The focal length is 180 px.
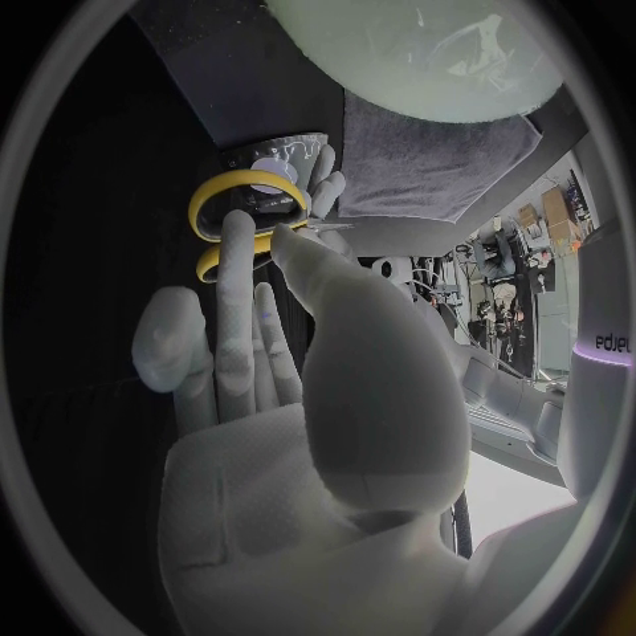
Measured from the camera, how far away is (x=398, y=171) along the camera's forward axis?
0.240m

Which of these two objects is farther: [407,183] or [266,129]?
[407,183]

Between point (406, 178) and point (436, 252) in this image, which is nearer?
point (406, 178)

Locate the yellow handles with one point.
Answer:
(239, 180)

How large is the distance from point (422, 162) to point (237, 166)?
0.286 m

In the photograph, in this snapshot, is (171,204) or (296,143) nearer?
(296,143)

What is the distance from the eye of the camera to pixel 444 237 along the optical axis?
401 millimetres

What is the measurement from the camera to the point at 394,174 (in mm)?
247

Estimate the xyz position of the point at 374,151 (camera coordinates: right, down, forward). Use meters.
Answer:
(0.091, -0.196, 0.213)

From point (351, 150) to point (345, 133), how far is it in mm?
29

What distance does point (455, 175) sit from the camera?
8.52 inches

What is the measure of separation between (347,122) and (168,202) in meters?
0.490

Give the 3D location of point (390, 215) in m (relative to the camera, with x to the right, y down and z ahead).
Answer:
(0.171, -0.181, 0.351)

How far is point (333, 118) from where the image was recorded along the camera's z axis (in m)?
0.171

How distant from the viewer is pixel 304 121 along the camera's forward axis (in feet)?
0.567

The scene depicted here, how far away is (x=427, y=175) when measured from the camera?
0.235 metres

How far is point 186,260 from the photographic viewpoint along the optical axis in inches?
18.13

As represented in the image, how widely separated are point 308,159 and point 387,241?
1.069ft
